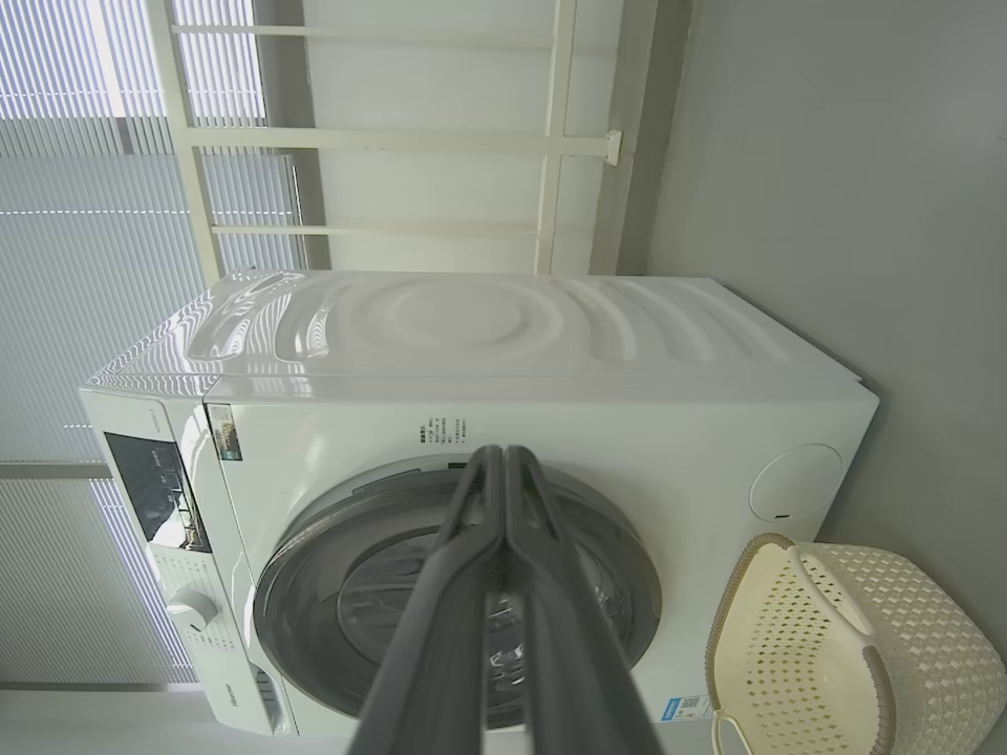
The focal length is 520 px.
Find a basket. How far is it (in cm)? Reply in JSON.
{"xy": [892, 641], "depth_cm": 37.7}
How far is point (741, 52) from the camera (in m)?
0.801
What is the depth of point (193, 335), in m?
0.575
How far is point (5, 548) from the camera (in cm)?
171.3
